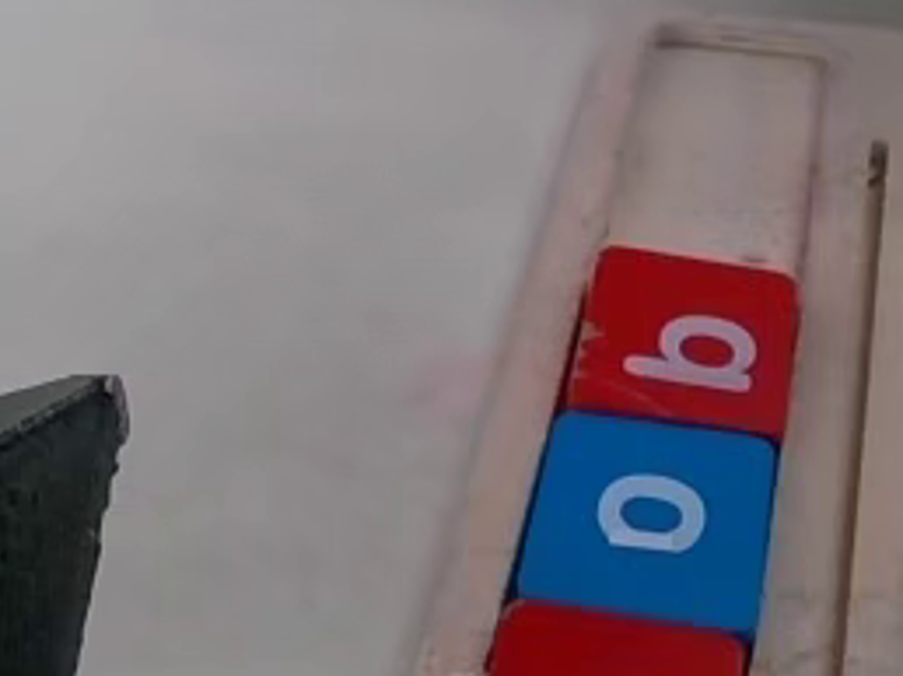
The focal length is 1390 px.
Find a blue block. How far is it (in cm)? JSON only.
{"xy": [652, 513], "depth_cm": 17.8}
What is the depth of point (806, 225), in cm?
21.4
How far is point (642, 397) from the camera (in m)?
0.190
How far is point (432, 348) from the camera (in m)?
0.200
